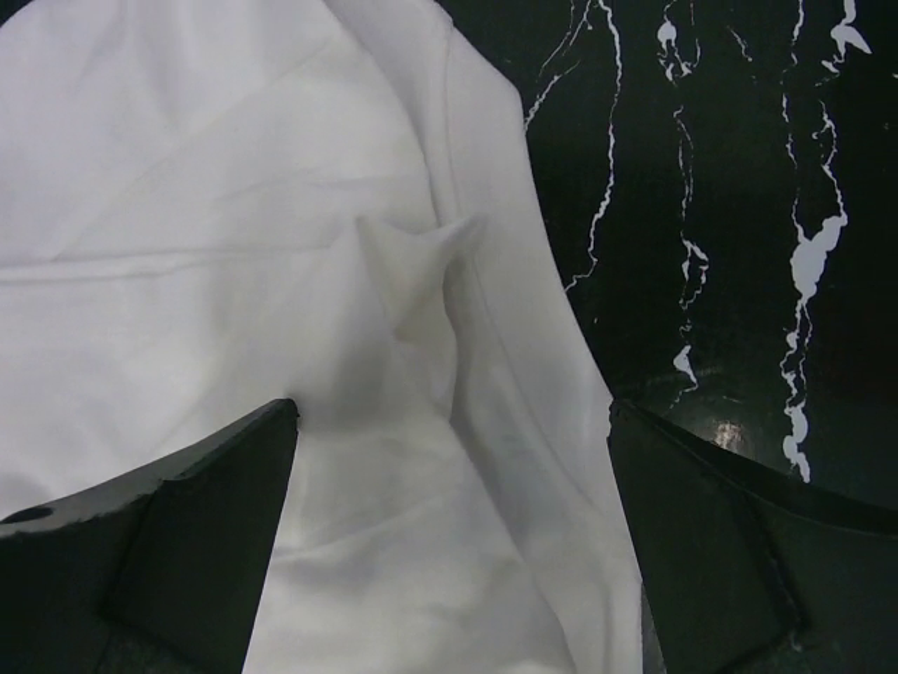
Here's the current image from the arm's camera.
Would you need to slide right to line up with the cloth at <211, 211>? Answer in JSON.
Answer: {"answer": false}
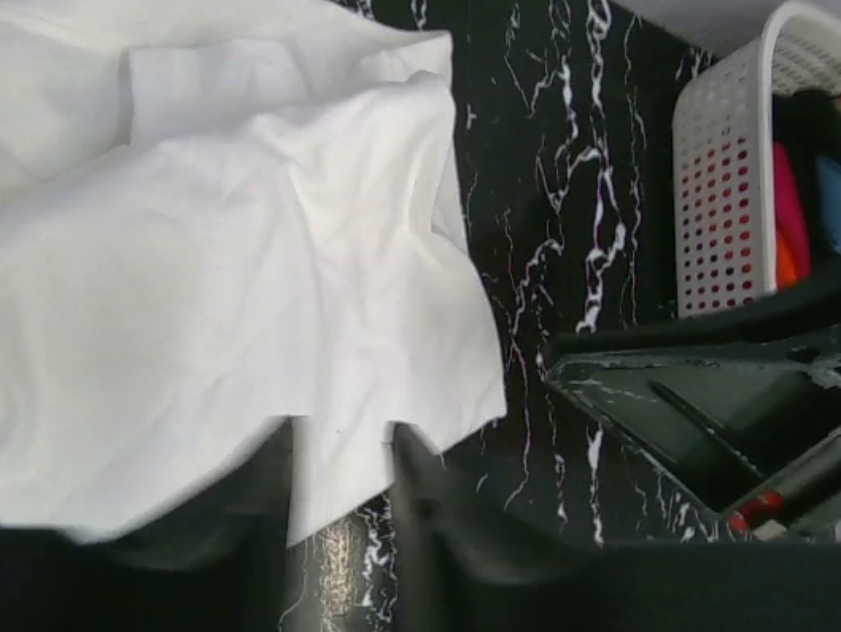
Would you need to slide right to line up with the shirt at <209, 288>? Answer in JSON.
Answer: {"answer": false}
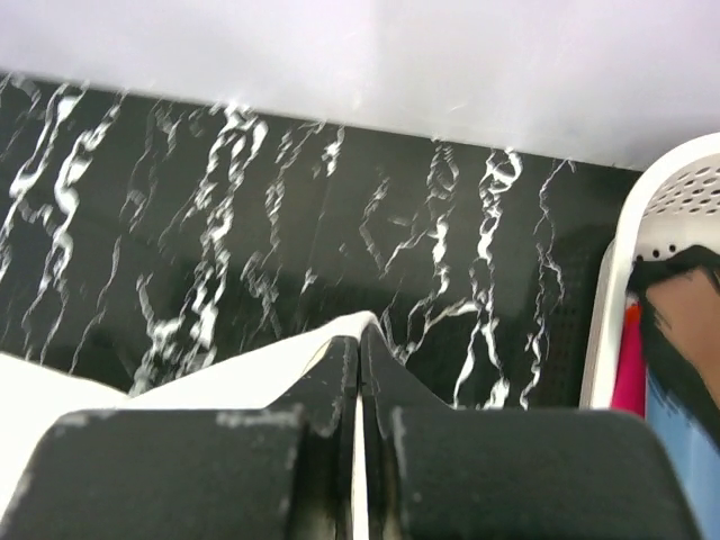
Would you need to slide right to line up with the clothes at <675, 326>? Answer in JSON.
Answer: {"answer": true}
